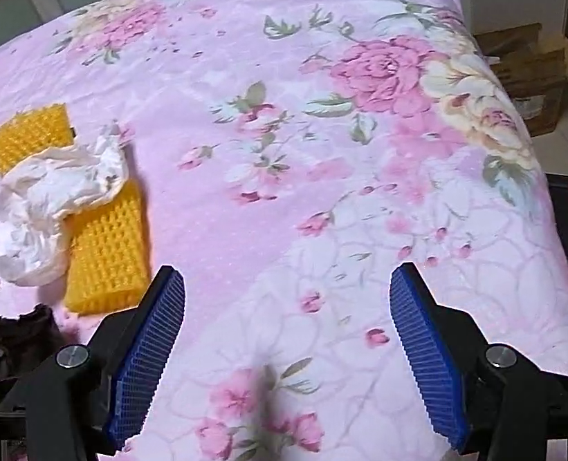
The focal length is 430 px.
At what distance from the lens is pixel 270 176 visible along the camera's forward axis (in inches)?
8.90

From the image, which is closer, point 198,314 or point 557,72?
point 198,314

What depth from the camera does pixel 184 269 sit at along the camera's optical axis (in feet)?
0.675

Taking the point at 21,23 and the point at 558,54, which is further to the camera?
the point at 21,23

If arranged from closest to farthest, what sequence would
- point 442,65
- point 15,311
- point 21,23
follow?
point 15,311 → point 442,65 → point 21,23

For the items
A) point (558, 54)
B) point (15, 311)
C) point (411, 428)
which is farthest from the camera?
point (558, 54)

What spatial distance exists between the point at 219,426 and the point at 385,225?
0.112m

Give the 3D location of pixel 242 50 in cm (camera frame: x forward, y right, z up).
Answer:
(31.1, -3.3, 14.1)

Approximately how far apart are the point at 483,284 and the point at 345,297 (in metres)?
0.057

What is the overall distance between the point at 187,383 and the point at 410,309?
0.351 ft

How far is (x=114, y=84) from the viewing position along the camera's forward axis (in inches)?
13.13

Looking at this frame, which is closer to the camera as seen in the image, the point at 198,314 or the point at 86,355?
the point at 86,355

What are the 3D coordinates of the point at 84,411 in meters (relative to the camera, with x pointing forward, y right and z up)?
(0.069, -0.037, -0.036)

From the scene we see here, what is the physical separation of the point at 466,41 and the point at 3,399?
31.4 cm

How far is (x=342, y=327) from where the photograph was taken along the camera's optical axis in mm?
166

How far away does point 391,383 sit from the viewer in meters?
0.148

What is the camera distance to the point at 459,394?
0.073m

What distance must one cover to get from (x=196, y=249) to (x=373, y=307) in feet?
0.302

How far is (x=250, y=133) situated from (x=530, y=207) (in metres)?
0.163

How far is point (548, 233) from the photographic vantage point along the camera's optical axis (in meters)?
0.163

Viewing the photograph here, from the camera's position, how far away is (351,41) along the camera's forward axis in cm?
28.0

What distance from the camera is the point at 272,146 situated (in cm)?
24.0

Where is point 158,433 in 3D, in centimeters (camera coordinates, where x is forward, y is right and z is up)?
(15.9, -5.2, -8.6)
